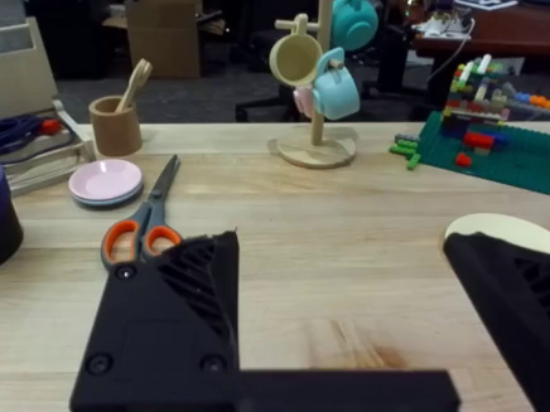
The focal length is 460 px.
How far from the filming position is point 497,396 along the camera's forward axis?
33.1 centimetres

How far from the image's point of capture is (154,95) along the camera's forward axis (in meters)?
2.87

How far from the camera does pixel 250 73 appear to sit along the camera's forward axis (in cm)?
319.1

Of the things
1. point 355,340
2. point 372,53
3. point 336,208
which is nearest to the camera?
point 355,340

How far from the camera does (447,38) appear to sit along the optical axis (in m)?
1.36

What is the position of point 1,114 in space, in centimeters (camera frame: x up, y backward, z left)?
(11.4, -54.4, 33.7)

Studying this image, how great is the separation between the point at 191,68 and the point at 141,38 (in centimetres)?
36.7

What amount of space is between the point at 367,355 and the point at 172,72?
300.8cm

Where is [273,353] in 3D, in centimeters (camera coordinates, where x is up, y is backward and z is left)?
(-11.2, -34.9, 0.2)

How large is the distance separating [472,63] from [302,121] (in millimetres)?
1949

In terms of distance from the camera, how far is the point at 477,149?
0.61m

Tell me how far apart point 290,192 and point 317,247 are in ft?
0.32

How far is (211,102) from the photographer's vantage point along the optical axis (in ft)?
9.18

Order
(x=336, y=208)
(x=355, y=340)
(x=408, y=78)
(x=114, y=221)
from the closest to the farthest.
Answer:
(x=355, y=340) < (x=114, y=221) < (x=336, y=208) < (x=408, y=78)

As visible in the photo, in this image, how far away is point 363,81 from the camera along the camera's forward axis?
115.95 inches

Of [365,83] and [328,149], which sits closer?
[328,149]

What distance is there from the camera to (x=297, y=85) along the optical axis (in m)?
0.52

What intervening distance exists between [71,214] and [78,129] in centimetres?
13.1

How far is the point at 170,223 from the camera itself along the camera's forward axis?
46.9cm

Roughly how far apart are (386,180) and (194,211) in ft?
0.75

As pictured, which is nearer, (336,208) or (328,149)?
(336,208)

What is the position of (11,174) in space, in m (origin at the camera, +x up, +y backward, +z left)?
(0.037, -0.510, 0.304)

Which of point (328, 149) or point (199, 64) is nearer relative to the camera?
point (328, 149)
